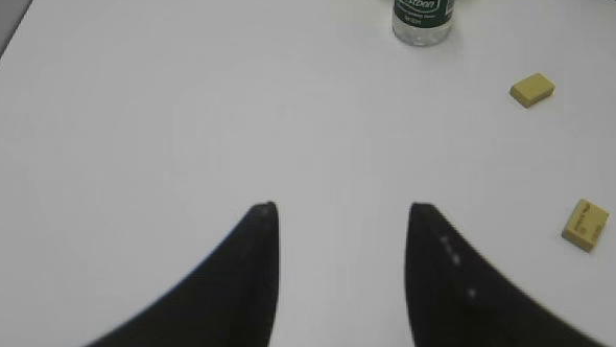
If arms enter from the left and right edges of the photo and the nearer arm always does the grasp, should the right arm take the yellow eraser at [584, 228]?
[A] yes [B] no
A

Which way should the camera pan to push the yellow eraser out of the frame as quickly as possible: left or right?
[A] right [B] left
B

